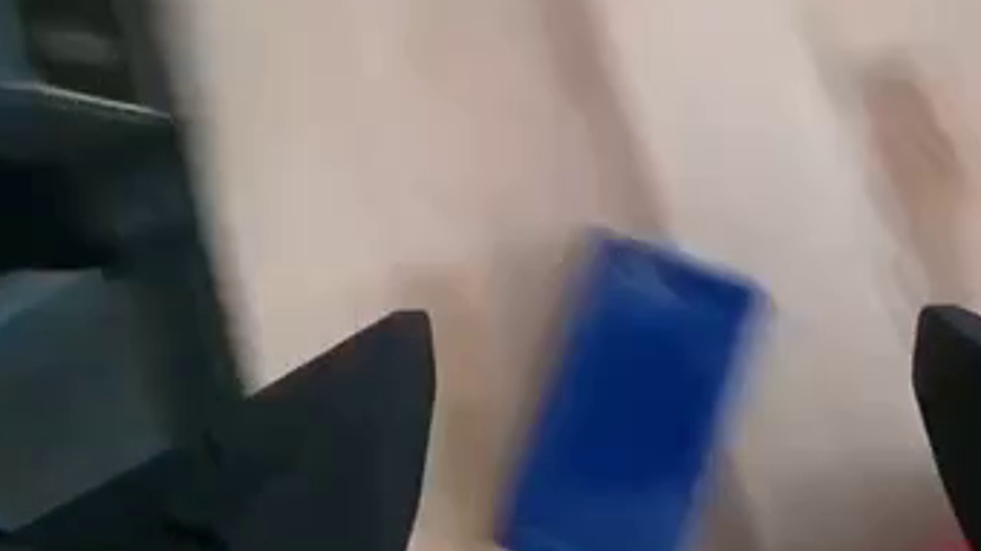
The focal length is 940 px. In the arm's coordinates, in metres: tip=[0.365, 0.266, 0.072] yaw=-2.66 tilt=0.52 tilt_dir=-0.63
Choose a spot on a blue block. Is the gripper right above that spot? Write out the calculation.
Blue block: pixel (633, 416)
Spot straight below the gripper: (751, 317)
Error right in the image ≈ -0.022 m
Error up in the image ≈ -0.019 m
Image right, in the arm's axes = (cos(yaw), sin(yaw)) = (cos(-2.66), sin(-2.66)) = (-0.886, -0.463)
Image up, in the arm's axes = (-sin(yaw), cos(yaw)) = (0.463, -0.886)
Move = error right × image right + error up × image up = -0.022 × (-0.886, -0.463) + (-0.019) × (0.463, -0.886) = (0.011, 0.027) m
Goal = tip + move = (0.365, 0.266) + (0.011, 0.027) = (0.376, 0.293) m
Length of the move = √(0.011² + 0.027²) = 0.029 m
Lined up (within 0.02 m)? 0.029 ≥ 0.02, so no
